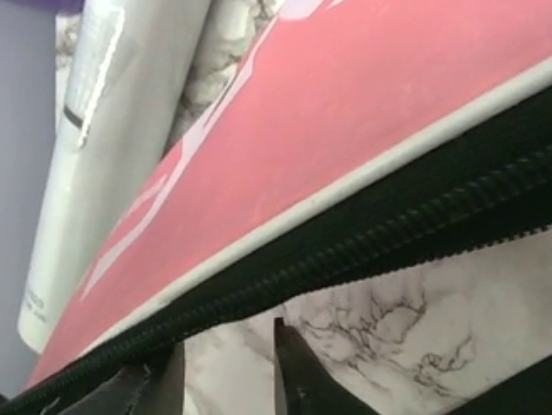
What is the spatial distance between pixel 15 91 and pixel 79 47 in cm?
24.0

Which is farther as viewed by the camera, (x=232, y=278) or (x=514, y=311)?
(x=514, y=311)

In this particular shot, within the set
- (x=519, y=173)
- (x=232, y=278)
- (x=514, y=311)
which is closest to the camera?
(x=519, y=173)

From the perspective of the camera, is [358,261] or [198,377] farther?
[198,377]

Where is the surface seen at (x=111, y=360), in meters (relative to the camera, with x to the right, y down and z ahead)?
(-0.033, 0.030, 0.127)

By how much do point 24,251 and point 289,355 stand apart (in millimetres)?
534

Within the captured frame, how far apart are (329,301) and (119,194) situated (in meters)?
0.161

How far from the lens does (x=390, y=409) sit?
11.41 inches

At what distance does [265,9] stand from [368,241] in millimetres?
268

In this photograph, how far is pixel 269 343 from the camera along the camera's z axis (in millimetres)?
354

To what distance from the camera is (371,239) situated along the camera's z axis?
0.330ft

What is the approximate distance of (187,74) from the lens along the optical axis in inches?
15.41

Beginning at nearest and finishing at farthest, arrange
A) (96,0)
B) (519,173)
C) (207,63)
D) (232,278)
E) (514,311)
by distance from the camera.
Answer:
(519,173), (232,278), (514,311), (96,0), (207,63)

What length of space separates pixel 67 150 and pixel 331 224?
1.066 feet

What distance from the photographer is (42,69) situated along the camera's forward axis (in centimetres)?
59.2

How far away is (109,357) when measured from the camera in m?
0.128

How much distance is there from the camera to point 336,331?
31.5 centimetres

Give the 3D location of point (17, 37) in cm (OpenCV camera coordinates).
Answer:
(-22.5, -14.7, 57.6)

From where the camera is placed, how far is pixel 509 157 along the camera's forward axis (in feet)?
0.289

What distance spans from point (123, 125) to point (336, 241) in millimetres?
300

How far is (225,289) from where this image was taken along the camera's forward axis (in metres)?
0.115

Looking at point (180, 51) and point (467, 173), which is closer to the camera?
point (467, 173)

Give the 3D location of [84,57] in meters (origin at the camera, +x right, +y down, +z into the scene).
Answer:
(-0.106, -0.082, 0.368)
